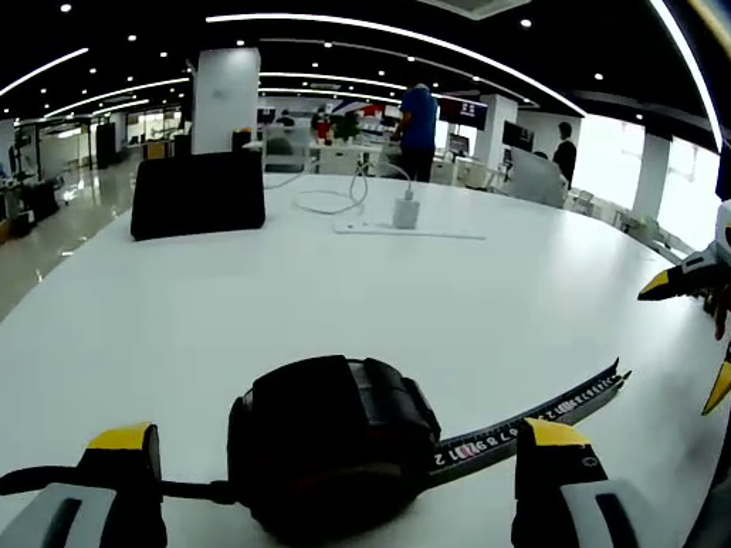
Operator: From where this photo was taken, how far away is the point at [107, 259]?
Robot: The camera is 12 in from the point at [107, 259].
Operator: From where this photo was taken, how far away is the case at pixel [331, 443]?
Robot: The camera is 3 in from the case at pixel [331, 443].
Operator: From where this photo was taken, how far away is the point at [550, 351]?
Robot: The camera is 10 in from the point at [550, 351].
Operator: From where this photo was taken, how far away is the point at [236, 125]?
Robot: The camera is 167 in from the point at [236, 125].
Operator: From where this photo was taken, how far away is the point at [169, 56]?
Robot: The camera is 122 in from the point at [169, 56].
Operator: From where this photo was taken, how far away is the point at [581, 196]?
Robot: The camera is 166 in from the point at [581, 196].
